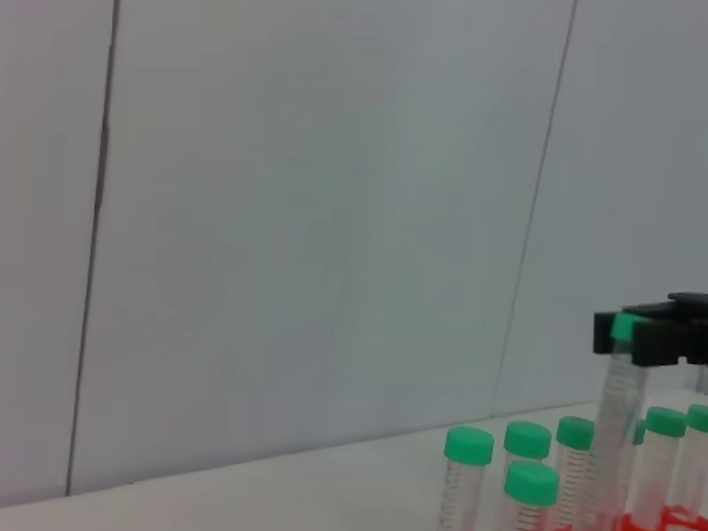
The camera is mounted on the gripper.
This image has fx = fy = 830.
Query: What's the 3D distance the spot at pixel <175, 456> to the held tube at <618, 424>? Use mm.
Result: 298 millimeters.
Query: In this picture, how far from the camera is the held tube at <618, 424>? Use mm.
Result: 363 millimeters.
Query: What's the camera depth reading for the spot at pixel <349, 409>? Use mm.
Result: 633 millimeters.
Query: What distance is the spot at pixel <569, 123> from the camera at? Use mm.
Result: 708 millimeters.
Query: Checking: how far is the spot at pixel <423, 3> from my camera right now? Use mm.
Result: 581 millimeters.
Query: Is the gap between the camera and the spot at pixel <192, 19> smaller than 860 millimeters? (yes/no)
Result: Yes.
